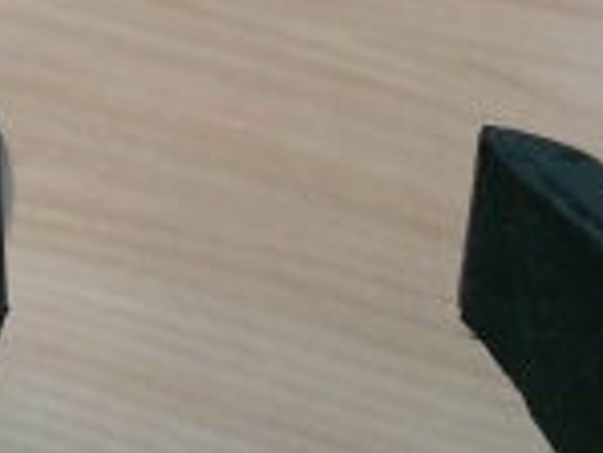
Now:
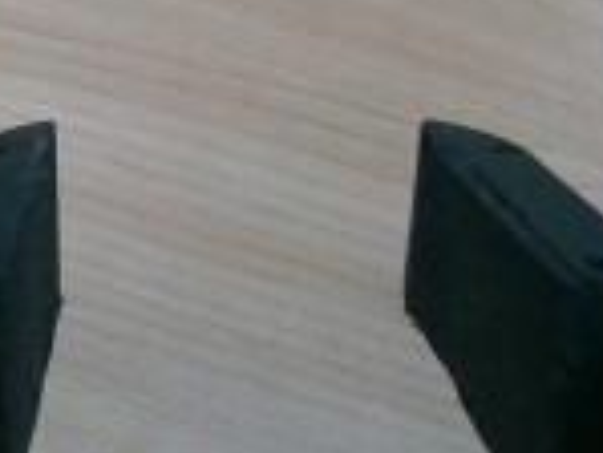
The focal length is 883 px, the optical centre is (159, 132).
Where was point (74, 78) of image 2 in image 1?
[115, 257]
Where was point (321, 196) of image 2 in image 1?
[349, 371]
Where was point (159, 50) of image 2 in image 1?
[192, 226]
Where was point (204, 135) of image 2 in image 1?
[237, 312]
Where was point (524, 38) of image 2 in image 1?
hidden
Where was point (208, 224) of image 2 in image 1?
[245, 402]
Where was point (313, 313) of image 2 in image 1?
out of view
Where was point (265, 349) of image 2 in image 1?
out of view
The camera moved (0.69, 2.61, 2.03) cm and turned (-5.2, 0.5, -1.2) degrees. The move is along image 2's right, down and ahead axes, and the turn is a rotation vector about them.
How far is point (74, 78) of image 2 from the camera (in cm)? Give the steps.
Same point in image 1: (115, 257)
Lens distortion: small
With the camera's turn undone = (115, 257) rotated by (5.2, -0.5, 1.2) degrees = (106, 175)
Shift in y = 175 - 78 = 97 px
Pixels from centre = 175 - 132 = 43 px
Depth = (focal length × move down - pixels from centre × move ahead) / shift = (883 × 2.61 - 43 × 2.03) / 97 = (2304.63 - 87.29) / 97 = 2217.34 / 97 = 22.9 cm
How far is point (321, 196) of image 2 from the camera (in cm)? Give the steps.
Same point in image 1: (349, 371)
Lens distortion: small
With the camera's turn undone = (349, 371) rotated by (5.2, -0.5, 1.2) degrees = (333, 290)
Shift in y = 290 - 196 = 94 px
Pixels from centre = 290 - 132 = 158 px
Depth = (focal length × move down - pixels from centre × move ahead) / shift = (883 × 2.61 - 158 × 2.03) / 94 = (2304.63 - 320.74) / 94 = 1983.89 / 94 = 21.1 cm
